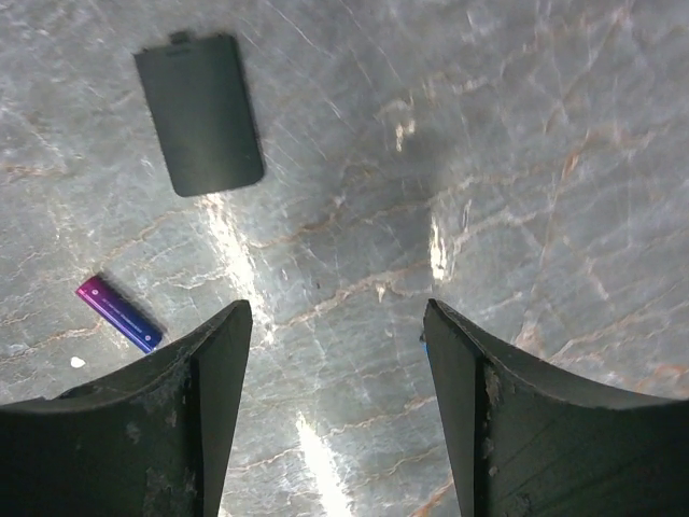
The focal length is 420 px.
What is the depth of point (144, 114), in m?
0.168
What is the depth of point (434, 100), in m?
0.163
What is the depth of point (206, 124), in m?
0.163
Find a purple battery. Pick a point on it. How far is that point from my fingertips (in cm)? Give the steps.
Where the fingertips would meet: pixel (336, 310), depth ≈ 14.9 cm
Purple battery: pixel (94, 291), depth ≈ 18.8 cm
Ahead = object depth - fingertip depth = 18.8 - 14.9 = 3.9 cm
Right of the fingertips ≈ -10.9 cm
Down from the fingertips ≈ -0.4 cm
Total distance = √(ahead² + right² + down²) = √(3.9² + (-10.9)² + (-0.4)²) = 11.6 cm
